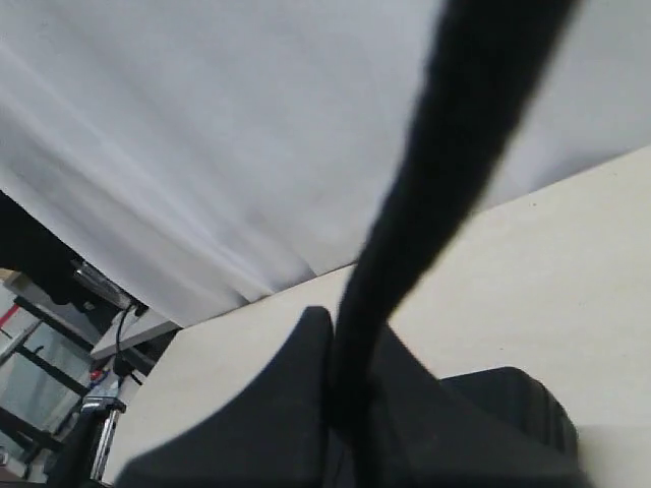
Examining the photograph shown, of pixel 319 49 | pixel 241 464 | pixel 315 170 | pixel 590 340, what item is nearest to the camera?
pixel 241 464

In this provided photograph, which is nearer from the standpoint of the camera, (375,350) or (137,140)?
(375,350)

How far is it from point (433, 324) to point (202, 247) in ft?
1.185

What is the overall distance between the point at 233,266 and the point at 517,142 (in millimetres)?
410

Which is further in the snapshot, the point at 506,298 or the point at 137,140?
the point at 137,140

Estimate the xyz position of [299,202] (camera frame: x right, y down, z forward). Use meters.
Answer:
(-0.028, -0.024, 0.564)

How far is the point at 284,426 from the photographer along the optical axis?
0.066 metres

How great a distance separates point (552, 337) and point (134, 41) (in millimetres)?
448

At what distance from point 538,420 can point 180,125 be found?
450 mm

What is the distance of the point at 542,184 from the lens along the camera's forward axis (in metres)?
0.452

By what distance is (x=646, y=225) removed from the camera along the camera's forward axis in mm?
340

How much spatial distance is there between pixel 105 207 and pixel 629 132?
1.914 feet

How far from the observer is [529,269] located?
389mm

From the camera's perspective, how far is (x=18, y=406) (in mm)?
3566

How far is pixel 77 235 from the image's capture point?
0.731 meters

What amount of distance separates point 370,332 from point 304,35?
1.260 ft

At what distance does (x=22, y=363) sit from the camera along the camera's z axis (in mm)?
3631

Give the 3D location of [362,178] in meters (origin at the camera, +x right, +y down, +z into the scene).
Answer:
(0.039, -0.046, 0.508)

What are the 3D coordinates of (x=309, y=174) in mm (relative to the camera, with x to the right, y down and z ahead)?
(-15, -52, 528)

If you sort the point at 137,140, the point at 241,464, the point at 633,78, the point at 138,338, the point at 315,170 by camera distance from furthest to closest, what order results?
the point at 138,338 > the point at 137,140 > the point at 315,170 > the point at 633,78 > the point at 241,464

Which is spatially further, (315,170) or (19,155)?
(19,155)

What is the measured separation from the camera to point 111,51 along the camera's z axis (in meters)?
0.512

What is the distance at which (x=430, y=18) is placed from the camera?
387 millimetres
